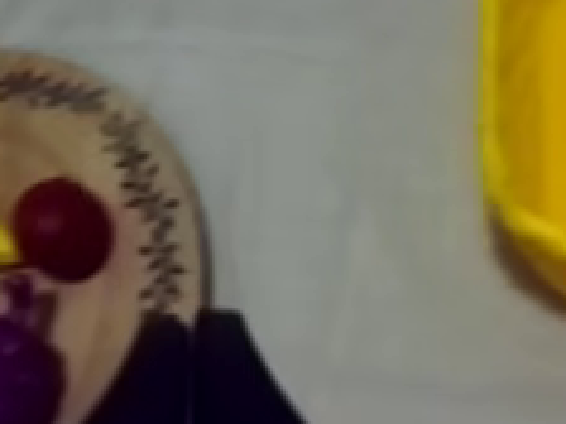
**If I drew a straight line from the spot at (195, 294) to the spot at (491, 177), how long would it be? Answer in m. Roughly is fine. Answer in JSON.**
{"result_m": 0.17}

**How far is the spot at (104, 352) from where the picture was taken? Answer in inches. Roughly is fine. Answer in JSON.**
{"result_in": 18}

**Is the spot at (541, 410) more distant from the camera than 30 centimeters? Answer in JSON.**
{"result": true}

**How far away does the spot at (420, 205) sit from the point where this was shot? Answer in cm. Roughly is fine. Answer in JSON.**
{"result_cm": 47}

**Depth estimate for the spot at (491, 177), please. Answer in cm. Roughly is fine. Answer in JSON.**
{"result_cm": 35}

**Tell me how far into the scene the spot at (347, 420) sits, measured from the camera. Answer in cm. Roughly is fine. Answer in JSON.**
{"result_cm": 43}

